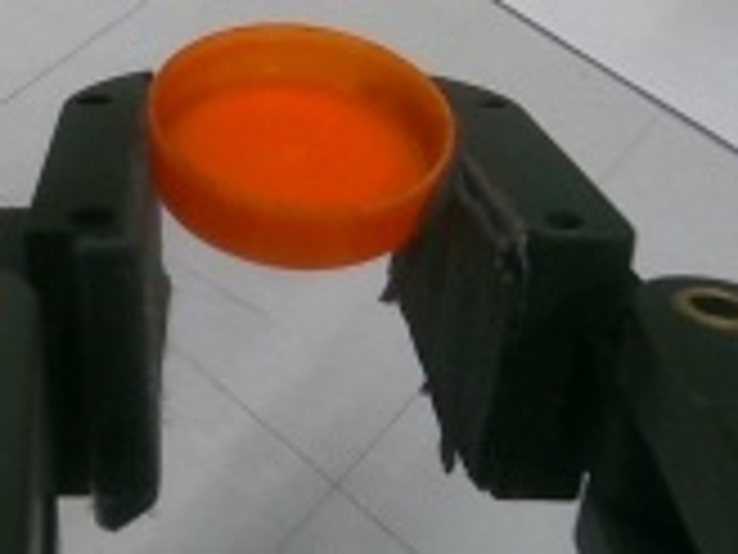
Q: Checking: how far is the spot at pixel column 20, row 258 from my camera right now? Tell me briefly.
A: It's roughly 84 mm from the lens.
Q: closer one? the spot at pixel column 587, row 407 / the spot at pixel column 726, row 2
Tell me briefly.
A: The spot at pixel column 587, row 407 sits closer.
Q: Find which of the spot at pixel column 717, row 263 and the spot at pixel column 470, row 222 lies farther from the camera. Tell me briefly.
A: The spot at pixel column 717, row 263 is more distant.
